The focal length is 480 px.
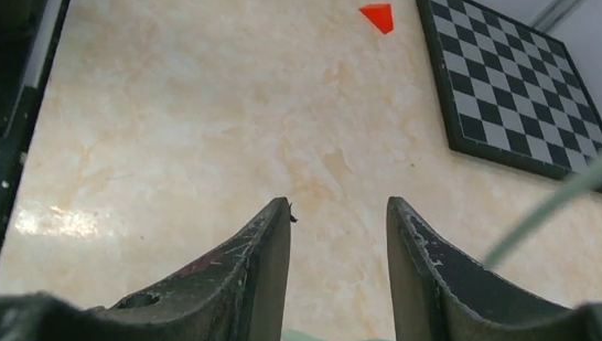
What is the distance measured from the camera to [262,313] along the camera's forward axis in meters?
0.10

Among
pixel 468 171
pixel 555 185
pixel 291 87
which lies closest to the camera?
pixel 291 87

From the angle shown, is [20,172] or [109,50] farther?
[109,50]

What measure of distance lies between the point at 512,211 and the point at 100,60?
441mm

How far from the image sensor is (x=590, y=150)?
2.042 feet

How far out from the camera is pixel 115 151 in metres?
0.37

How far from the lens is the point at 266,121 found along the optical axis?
44.5 cm

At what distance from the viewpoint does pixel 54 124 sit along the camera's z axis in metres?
0.36

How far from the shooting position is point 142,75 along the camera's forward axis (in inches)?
16.42

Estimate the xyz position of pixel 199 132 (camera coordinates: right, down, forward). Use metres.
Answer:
(-0.084, -0.032, 0.410)

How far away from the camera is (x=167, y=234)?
0.35m

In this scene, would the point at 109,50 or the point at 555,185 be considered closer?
the point at 109,50

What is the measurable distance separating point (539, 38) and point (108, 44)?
0.66 meters

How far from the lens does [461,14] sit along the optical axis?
2.202 feet

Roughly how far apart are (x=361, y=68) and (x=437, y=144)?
0.402ft

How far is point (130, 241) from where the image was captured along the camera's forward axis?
0.34 m

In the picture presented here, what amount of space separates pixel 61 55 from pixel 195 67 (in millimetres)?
107

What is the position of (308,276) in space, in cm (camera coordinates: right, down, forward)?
(0.7, 8.2, 38.1)

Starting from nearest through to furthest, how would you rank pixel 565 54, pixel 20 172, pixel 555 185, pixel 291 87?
pixel 20 172 < pixel 291 87 < pixel 555 185 < pixel 565 54

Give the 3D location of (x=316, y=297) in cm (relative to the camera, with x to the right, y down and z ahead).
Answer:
(1.4, 9.7, 37.5)

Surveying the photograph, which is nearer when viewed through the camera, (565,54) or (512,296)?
(512,296)

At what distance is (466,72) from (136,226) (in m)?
0.44

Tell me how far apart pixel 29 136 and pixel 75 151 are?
0.03 meters
